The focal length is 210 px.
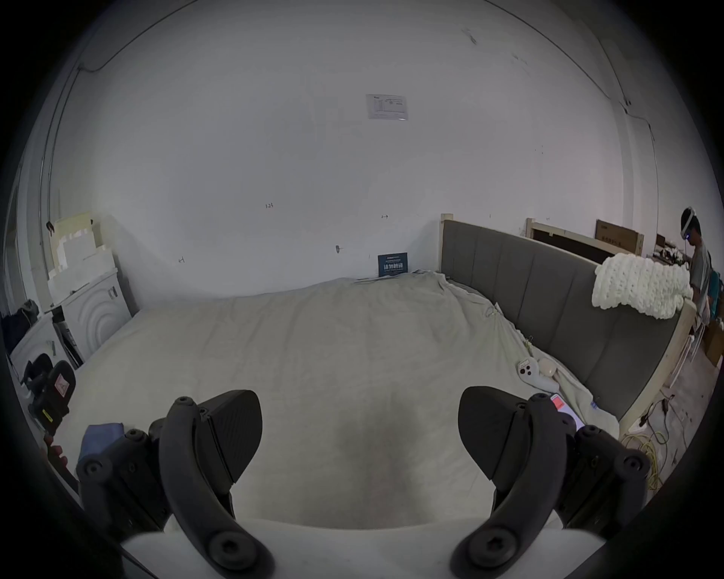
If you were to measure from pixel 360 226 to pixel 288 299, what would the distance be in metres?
0.543

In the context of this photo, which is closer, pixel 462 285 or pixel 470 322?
pixel 470 322

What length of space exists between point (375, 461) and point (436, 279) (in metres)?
0.885

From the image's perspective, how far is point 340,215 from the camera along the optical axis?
109.6 centimetres

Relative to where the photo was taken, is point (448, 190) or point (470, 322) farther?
point (448, 190)

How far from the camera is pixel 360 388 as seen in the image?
493 millimetres

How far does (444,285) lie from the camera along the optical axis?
0.950m

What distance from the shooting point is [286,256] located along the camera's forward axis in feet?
3.702

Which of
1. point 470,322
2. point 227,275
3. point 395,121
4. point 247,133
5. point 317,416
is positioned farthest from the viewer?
point 227,275

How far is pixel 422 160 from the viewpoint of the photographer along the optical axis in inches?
40.95

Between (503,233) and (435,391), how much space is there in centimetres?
60.5

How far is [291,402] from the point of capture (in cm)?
45.8

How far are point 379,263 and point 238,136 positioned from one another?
42.82 inches

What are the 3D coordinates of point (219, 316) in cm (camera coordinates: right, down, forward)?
(-68.4, 12.6, 87.4)

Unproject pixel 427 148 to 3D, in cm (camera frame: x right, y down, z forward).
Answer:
(36.6, -80.2, 101.3)

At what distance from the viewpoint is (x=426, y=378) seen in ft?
1.642

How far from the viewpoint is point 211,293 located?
3.675 ft

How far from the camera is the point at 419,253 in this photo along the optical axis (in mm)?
1250

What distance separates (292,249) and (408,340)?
80.1cm

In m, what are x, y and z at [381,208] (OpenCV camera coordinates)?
(0.103, -0.447, 1.115)

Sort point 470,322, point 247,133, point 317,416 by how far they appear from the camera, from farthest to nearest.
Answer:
point 247,133, point 470,322, point 317,416

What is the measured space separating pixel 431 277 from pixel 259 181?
3.433ft
